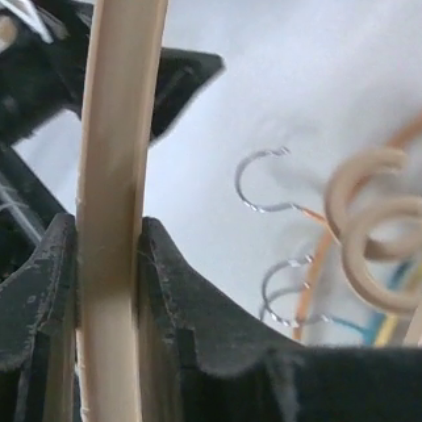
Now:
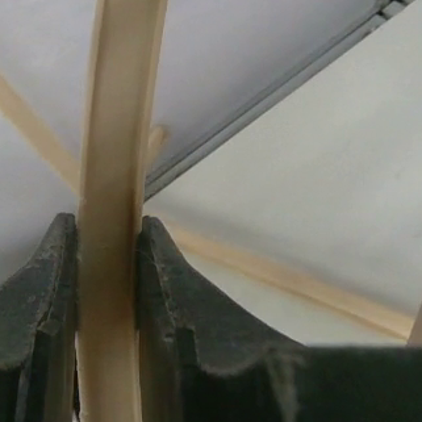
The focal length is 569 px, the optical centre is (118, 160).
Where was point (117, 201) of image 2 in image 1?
moved
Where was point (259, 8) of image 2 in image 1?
out of view
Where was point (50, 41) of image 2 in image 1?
out of view
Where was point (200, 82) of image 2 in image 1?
out of view
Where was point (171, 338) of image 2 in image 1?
on the gripper
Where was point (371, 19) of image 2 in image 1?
out of view
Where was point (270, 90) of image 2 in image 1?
out of view
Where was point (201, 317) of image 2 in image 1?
on the gripper
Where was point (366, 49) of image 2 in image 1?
out of view
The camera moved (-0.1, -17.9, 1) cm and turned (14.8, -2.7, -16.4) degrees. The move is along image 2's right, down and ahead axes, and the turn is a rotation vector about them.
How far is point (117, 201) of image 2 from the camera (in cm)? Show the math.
Same point in image 1: it moved, so can't triangulate
Depth ≈ 12.6 cm
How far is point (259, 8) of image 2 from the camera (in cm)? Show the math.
Same point in image 1: out of view, so can't triangulate
Depth ≈ 70.6 cm
